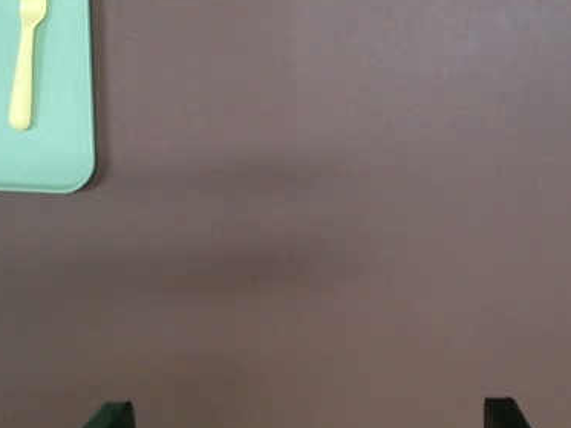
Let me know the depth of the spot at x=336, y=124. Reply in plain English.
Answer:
The z-distance from the camera to the spot at x=336, y=124 is 579 mm.
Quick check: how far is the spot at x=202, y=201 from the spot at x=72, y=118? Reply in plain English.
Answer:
The spot at x=202, y=201 and the spot at x=72, y=118 are 152 mm apart.
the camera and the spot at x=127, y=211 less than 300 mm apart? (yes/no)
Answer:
No
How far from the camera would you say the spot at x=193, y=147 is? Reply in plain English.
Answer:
The estimated depth of the spot at x=193, y=147 from the camera is 604 mm.
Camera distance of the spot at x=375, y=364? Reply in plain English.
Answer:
Along the camera's viewing axis, the spot at x=375, y=364 is 627 mm out.
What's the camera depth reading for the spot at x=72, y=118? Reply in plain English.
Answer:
The estimated depth of the spot at x=72, y=118 from the camera is 611 mm.
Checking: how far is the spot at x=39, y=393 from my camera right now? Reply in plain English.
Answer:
From the viewpoint of this photo, the spot at x=39, y=393 is 688 mm away.
